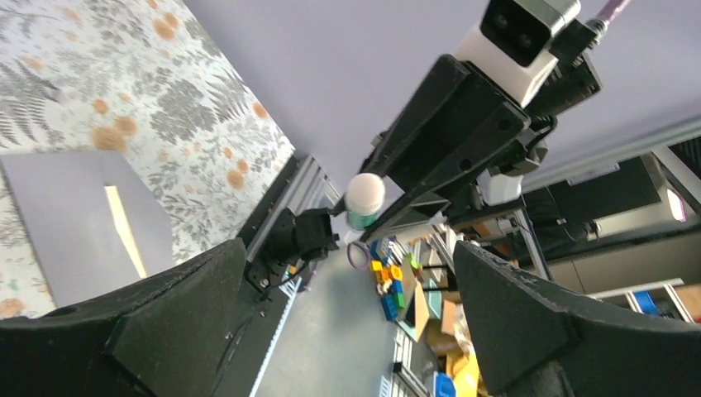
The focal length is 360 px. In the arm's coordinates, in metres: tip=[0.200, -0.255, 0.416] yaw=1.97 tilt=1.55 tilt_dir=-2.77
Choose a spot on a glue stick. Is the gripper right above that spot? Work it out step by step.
Glue stick: pixel (364, 192)
Spot straight below the gripper: (7, 377)
Offset right in the image ≈ 0.007 m
Offset up in the image ≈ 0.033 m
Image right, in the arm's axes = (cos(yaw), sin(yaw)) = (cos(1.97), sin(1.97)) = (-0.389, 0.921)
Image up, in the arm's axes = (-sin(yaw), cos(yaw)) = (-0.921, -0.389)
Move = offset right · image right + offset up · image up = 0.007 · (-0.389, 0.921) + 0.033 · (-0.921, -0.389) = (-0.033, -0.006) m
Target = tip + move = (0.200, -0.255) + (-0.033, -0.006) = (0.167, -0.261) m
Distance to move = √((-0.033)² + (-0.006)²) = 0.034 m
Lined up (within 0.02 m)? 0.034 ≥ 0.02, so no
